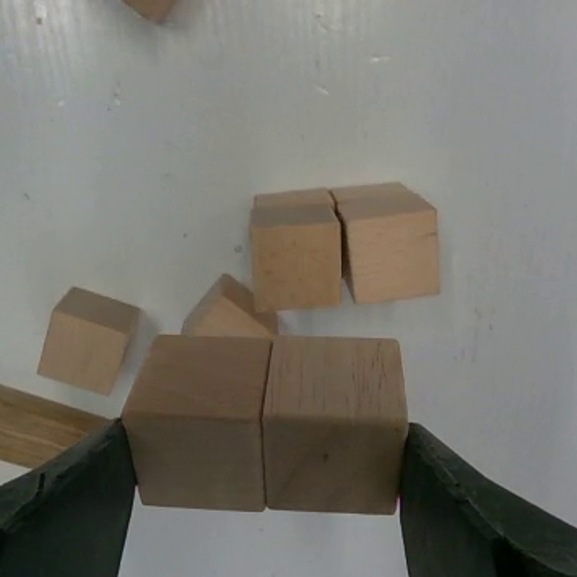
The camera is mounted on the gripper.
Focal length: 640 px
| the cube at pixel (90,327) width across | 3.0 cm. |
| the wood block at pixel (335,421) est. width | 2.9 cm. |
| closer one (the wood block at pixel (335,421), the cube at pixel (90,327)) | The wood block. |
